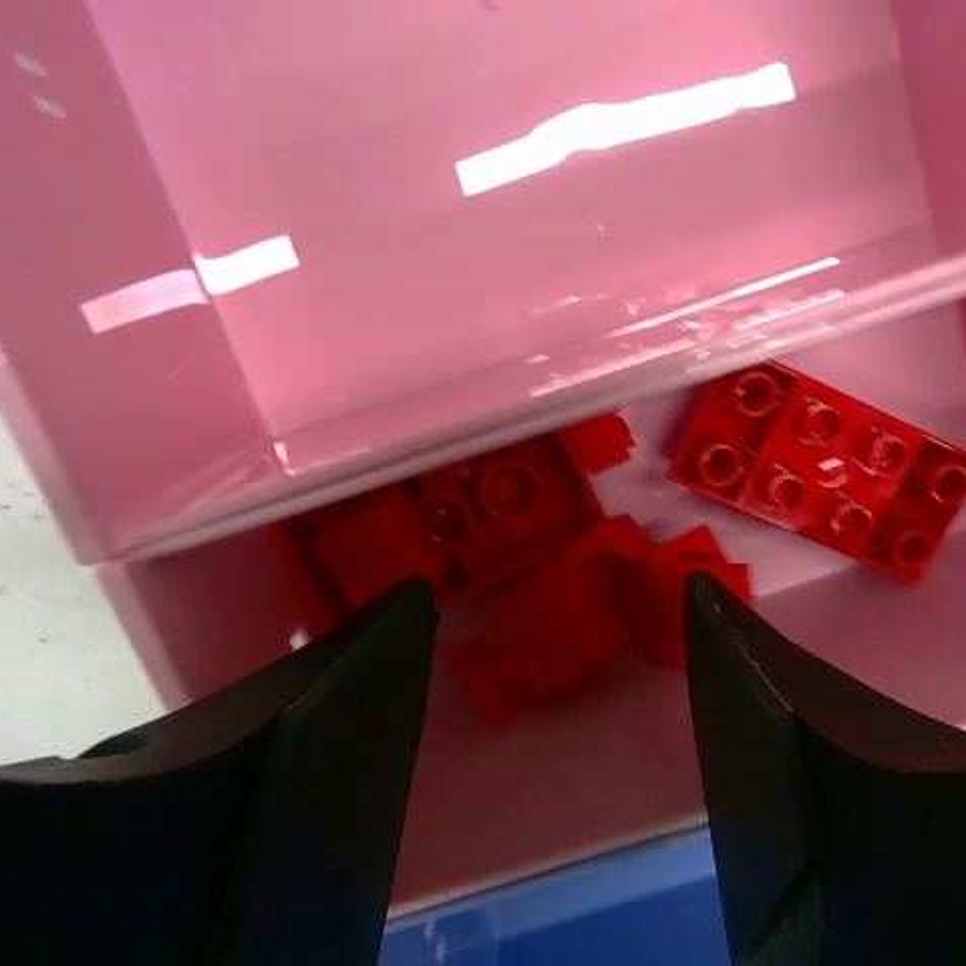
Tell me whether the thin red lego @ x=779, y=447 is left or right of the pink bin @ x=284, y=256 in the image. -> Right.
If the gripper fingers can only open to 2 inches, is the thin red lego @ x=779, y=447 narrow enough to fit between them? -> Yes.
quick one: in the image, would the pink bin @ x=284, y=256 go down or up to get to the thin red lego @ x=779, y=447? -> Down.
